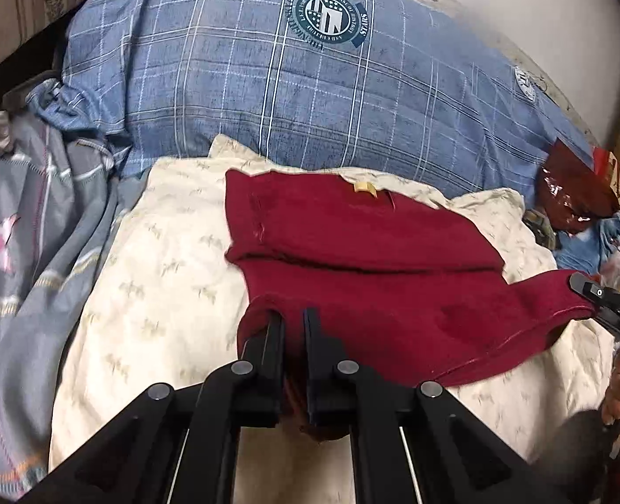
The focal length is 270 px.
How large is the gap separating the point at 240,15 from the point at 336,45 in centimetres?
18.0

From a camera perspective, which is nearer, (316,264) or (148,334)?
(148,334)

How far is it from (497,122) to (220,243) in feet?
2.165

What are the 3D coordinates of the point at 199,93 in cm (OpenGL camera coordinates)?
(-17.7, 25.6, -35.8)

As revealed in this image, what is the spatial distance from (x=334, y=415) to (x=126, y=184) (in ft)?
1.320

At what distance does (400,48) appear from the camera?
392mm

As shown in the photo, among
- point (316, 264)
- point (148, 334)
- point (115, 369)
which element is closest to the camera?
point (115, 369)

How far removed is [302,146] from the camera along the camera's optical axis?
43.6 cm

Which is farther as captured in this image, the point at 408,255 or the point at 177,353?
the point at 408,255

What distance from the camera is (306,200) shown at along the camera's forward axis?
0.330 m

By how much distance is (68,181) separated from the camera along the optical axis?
0.822ft

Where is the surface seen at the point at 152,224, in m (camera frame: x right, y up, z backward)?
(-0.169, 0.029, -0.256)

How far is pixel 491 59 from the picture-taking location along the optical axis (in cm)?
41.3

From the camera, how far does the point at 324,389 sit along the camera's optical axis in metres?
0.071

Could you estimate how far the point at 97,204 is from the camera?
0.938 ft

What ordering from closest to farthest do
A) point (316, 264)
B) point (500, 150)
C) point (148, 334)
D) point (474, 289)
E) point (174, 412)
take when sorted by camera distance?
point (174, 412) → point (148, 334) → point (316, 264) → point (474, 289) → point (500, 150)

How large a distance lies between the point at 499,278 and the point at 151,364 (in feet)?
1.400

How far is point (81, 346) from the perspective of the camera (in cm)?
14.8

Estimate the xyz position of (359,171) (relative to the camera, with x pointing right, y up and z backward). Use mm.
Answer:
(90, 143, -467)

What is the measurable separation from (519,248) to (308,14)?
61.4cm

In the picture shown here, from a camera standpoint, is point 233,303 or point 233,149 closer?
point 233,303

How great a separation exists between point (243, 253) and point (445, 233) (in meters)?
0.285

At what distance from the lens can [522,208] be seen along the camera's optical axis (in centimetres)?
56.4
